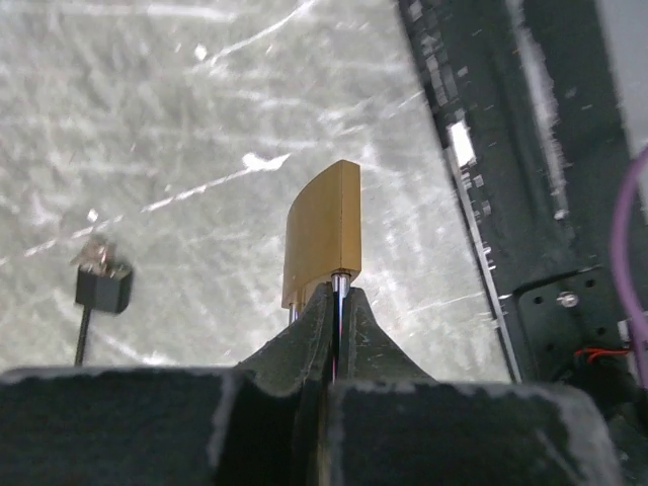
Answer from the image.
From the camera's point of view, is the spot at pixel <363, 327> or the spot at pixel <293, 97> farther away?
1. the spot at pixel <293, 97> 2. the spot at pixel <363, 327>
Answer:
1.
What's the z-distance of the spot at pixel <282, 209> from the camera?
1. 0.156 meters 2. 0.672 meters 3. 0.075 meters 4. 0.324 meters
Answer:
4.
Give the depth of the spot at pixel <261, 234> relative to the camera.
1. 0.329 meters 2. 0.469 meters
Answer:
1.
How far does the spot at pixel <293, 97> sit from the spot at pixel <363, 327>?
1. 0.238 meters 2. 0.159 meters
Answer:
1.
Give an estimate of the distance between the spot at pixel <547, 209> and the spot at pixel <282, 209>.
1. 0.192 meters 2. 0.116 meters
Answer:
1.
